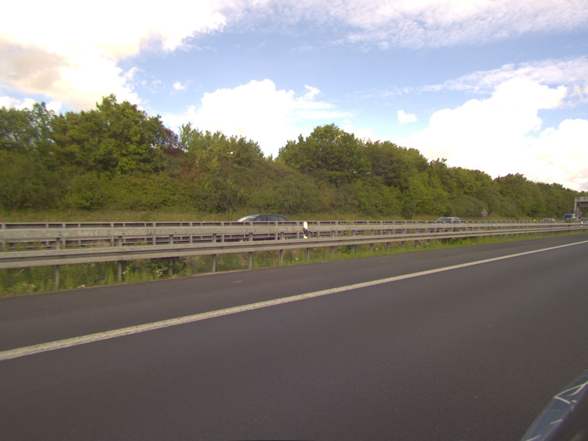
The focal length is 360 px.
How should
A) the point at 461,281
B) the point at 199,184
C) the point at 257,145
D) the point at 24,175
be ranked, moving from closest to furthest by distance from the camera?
the point at 461,281 < the point at 24,175 < the point at 199,184 < the point at 257,145

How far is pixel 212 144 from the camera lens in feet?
147

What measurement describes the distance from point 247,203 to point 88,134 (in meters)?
17.4

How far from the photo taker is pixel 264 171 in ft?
155

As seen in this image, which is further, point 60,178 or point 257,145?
point 257,145

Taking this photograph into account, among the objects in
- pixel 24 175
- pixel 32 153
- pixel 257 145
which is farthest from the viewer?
pixel 257 145

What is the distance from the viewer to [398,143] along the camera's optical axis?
7689 cm

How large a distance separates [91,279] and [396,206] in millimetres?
55119

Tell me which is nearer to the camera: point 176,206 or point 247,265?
point 247,265

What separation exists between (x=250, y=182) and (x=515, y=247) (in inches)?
1152

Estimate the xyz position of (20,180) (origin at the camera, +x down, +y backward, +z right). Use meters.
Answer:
(-3.13, -28.89, -22.63)

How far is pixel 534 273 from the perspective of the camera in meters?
10.2

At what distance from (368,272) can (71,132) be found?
34.6 meters

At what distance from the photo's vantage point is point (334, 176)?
52.6 metres

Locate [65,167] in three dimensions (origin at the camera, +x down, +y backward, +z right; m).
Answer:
(-4.81, -33.40, -21.72)

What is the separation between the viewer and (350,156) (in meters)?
56.9

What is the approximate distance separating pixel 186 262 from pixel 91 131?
30698 mm

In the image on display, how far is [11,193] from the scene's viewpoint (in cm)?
2745

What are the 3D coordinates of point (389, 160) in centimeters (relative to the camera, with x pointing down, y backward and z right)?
(-922, -5950, 1527)

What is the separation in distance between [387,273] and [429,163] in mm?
65951

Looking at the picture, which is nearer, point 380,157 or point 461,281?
point 461,281

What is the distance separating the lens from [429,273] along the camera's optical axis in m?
10.0

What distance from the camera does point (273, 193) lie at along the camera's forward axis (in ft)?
141
